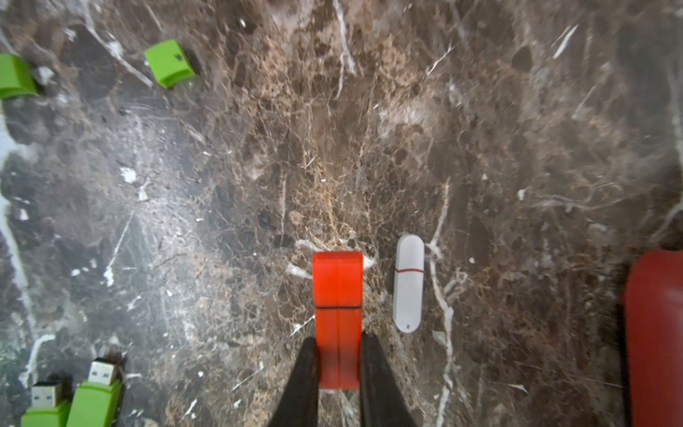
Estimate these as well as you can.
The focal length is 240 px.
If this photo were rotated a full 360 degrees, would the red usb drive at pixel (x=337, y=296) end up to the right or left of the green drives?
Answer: Right.
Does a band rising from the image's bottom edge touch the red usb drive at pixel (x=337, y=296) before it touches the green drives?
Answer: No.
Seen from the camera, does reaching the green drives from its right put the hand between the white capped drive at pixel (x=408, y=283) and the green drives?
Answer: Yes.
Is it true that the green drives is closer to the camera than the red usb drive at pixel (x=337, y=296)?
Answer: No.
